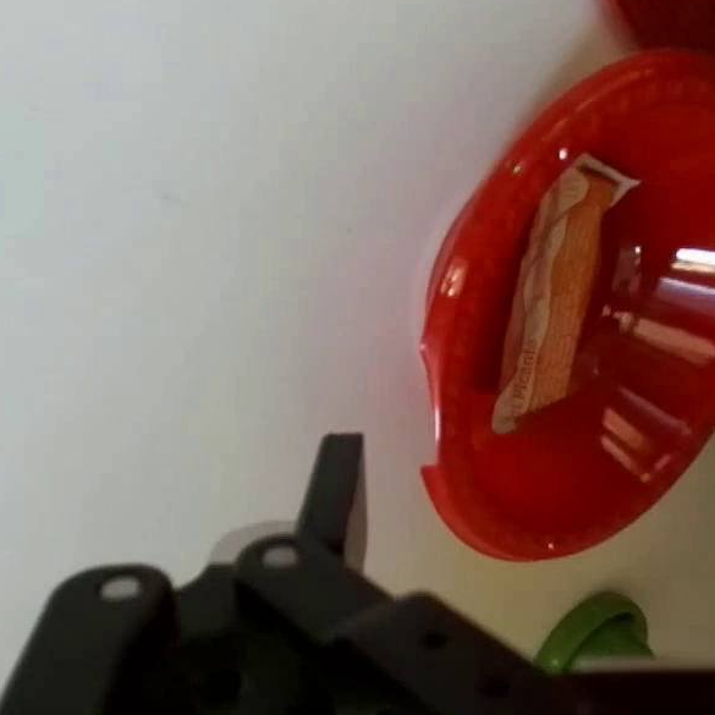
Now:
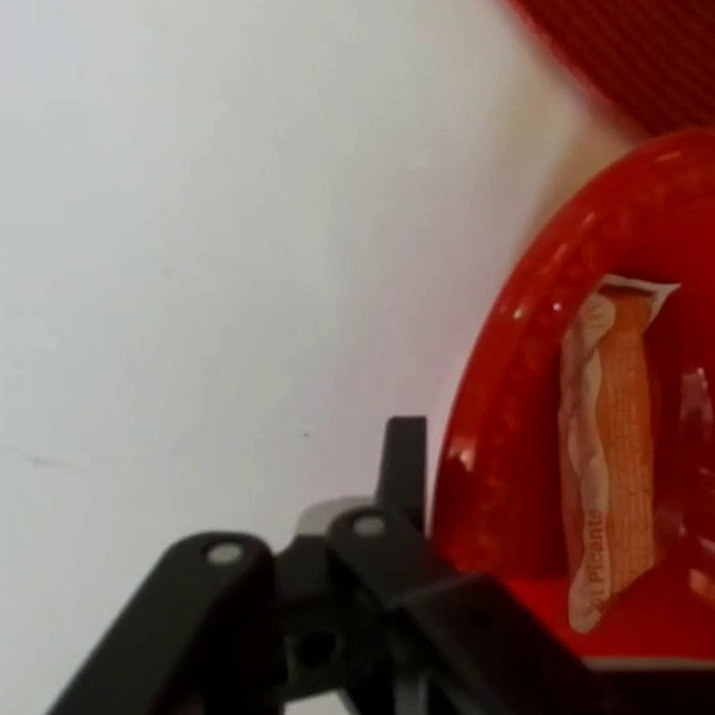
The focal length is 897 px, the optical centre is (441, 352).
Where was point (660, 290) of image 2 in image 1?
[625, 182]
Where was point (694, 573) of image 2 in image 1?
[602, 413]
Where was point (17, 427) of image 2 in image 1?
[157, 168]
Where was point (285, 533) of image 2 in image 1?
[317, 303]
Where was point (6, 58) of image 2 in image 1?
out of view
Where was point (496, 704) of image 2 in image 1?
on the gripper
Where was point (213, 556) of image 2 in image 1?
on the gripper
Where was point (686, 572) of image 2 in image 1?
[596, 411]
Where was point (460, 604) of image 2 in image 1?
on the gripper
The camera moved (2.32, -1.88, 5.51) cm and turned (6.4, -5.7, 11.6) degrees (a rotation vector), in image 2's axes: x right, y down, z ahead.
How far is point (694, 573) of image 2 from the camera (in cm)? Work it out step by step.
Match in image 1: (602, 413)
Lens distortion: small
With the camera's turn undone = (602, 413) rotated by (-6.4, 5.7, -11.6) degrees = (718, 473)
Parallax in y = 473 − 573 = -100 px
Pixels from centre = 473 − 352 = 121 px
Depth = (focal length × move down − pixels from centre × move ahead) / parallax = (897 × (-1.88) − 121 × 5.51) / (-100) = (-1686.36 − 666.71) / (-100) = -2353.07 / (-100) = 23.5 cm
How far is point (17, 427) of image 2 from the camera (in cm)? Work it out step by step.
Match in image 1: (157, 168)
Lens distortion: small
With the camera's turn undone = (157, 168) rotated by (-6.4, 5.7, -11.6) degrees = (235, 323)
Parallax in x = 235 − 17 = 218 px
Pixels from centre = 235 − 441 = -206 px
Depth = (focal length × move right − pixels from centre × move ahead) / parallax = (897 × 2.32 − (-206) × 5.51) / 218 = (2081.04 − (-1135.06)) / 218 = 3216.1 / 218 = 14.8 cm
